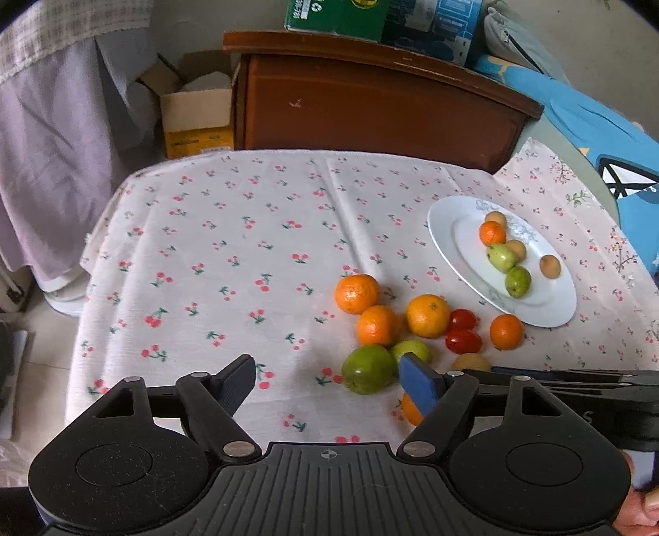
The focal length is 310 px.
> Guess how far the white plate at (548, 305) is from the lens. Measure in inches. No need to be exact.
10in, roughly.
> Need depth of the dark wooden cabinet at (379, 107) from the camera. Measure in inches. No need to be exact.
Somewhere near 14in.
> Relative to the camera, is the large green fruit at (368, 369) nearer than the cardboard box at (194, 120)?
yep
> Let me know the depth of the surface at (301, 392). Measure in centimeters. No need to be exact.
Somewhere near 18cm.
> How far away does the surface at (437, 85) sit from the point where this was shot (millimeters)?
335mm.
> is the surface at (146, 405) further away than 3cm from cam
yep
